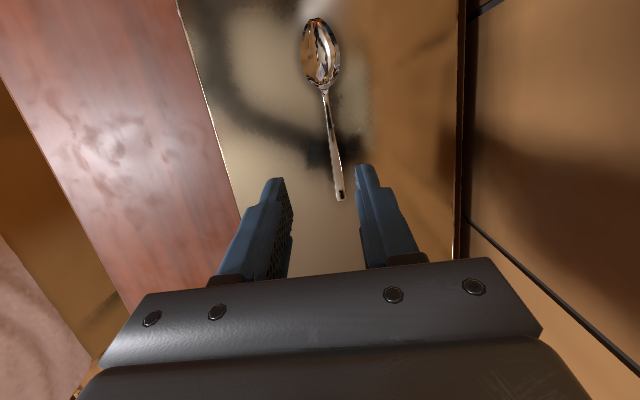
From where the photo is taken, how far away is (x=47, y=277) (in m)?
0.716

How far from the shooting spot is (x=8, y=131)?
26.50 inches

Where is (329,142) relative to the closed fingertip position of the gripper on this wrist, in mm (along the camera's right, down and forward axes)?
(6, -41, 51)

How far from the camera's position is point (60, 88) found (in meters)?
0.222

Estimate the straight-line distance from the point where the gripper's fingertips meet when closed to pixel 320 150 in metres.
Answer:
0.072

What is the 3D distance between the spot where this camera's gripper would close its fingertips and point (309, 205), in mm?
82

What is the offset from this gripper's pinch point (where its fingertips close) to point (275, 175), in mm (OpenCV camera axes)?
(-41, -17, 73)

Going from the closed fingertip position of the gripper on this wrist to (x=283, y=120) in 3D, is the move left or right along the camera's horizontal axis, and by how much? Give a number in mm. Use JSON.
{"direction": "left", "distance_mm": 32}

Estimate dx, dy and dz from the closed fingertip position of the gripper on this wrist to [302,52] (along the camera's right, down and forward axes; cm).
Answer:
(-1.4, -10.2, 3.0)

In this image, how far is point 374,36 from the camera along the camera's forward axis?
18.4 cm

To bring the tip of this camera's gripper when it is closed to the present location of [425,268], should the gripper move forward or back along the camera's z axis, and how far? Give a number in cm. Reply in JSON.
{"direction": "back", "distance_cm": 9.0}

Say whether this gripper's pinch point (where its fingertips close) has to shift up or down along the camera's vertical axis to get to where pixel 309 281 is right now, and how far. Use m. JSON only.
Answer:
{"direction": "down", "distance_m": 0.027}

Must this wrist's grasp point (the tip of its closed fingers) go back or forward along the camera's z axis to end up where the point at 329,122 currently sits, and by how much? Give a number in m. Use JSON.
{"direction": "forward", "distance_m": 0.042}

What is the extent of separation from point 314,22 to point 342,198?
0.441 feet

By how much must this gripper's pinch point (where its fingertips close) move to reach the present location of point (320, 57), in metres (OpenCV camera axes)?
(-0.001, -0.101, 0.036)

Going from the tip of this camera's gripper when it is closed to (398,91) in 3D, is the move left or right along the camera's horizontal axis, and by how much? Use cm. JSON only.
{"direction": "right", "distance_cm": 5.9}

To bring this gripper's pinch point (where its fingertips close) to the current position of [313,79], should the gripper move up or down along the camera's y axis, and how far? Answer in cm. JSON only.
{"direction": "up", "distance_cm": 8.5}

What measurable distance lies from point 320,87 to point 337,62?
2.1 centimetres

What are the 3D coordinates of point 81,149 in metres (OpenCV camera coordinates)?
(-0.227, -0.048, 0.241)
